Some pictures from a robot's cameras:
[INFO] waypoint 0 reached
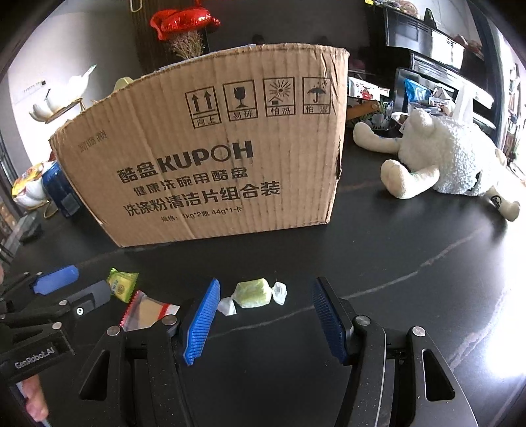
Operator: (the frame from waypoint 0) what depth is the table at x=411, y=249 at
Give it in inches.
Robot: 6.2 in
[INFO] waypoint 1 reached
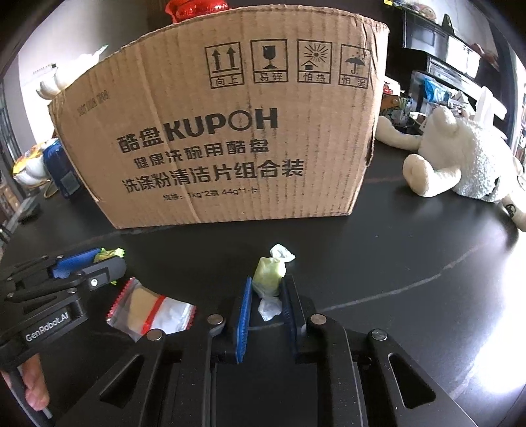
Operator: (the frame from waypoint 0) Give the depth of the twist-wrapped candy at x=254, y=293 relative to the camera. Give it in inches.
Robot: 5.5 in
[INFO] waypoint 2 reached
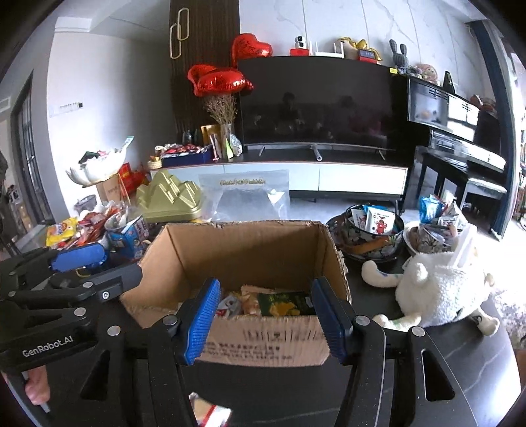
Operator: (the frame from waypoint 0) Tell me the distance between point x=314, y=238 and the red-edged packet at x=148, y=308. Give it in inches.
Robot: 6.2 in
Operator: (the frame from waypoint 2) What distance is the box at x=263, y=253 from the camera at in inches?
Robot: 11.8 in
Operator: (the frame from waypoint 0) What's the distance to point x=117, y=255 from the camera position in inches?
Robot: 7.3 in
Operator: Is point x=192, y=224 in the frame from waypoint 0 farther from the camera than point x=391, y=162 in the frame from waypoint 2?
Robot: No
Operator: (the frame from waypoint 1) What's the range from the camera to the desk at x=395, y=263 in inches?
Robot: 5.2 in
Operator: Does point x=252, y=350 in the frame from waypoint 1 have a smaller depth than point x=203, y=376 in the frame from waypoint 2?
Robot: Yes
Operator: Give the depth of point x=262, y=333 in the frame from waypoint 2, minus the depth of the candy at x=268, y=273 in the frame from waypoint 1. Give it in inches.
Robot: 1.6 in
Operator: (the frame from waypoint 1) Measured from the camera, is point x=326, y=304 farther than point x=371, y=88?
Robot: Yes
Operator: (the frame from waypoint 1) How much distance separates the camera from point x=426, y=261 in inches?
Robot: 5.1 in
